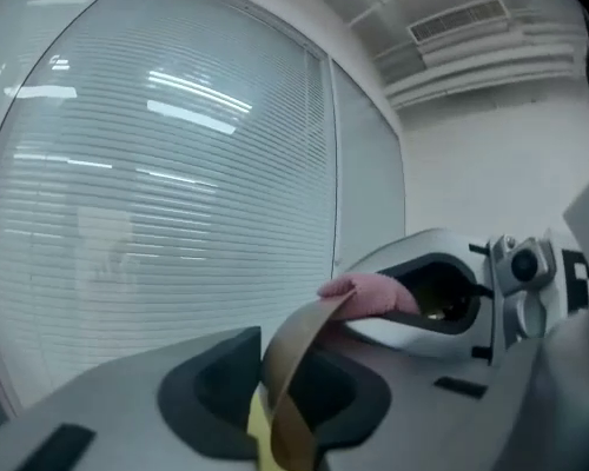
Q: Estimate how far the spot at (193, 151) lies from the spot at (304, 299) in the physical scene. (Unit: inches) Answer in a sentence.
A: The segment joining the spot at (304, 299) and the spot at (193, 151) has a length of 22.3 inches.
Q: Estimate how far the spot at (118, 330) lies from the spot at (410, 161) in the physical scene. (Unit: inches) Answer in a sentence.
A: The segment joining the spot at (410, 161) and the spot at (118, 330) has a length of 85.1 inches.
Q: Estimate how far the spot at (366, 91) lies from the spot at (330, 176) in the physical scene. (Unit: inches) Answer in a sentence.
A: The segment joining the spot at (330, 176) and the spot at (366, 91) has a length of 38.2 inches.
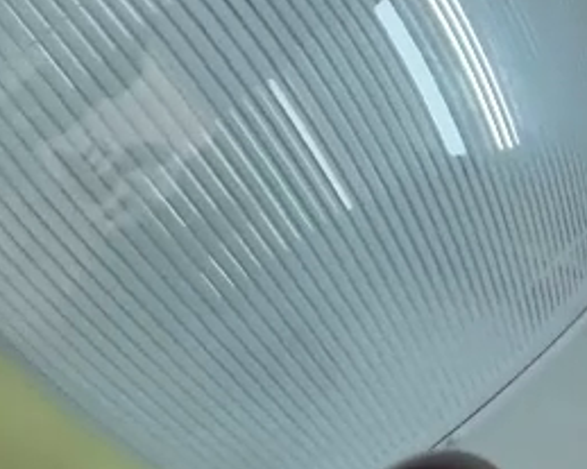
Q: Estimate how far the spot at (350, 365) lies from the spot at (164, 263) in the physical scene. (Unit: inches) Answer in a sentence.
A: The segment joining the spot at (164, 263) and the spot at (350, 365) has a length of 12.5 inches.
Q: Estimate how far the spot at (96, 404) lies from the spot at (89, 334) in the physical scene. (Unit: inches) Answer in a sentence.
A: The segment joining the spot at (89, 334) and the spot at (96, 404) has a length of 4.3 inches.
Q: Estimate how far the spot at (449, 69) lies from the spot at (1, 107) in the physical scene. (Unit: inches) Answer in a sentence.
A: The segment joining the spot at (1, 107) and the spot at (449, 69) has a length of 23.1 inches.
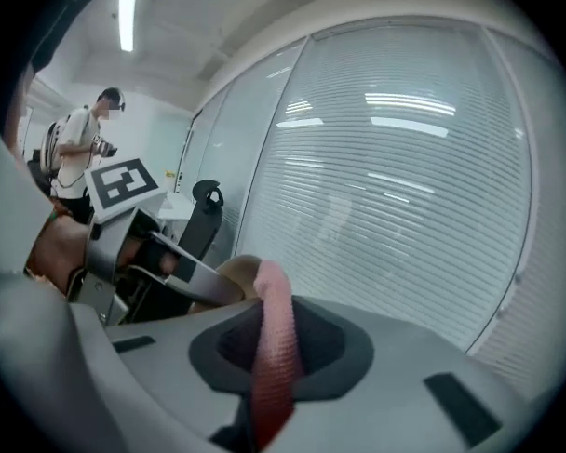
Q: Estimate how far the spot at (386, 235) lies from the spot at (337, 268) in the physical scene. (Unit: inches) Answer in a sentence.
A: The segment joining the spot at (337, 268) and the spot at (386, 235) has a length of 7.3 inches.
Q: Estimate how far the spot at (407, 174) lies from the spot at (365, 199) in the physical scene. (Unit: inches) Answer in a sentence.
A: The segment joining the spot at (365, 199) and the spot at (407, 174) has a length of 5.7 inches.
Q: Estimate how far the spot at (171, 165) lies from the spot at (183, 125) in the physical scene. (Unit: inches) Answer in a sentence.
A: The segment joining the spot at (183, 125) and the spot at (171, 165) has a length of 36.9 inches.
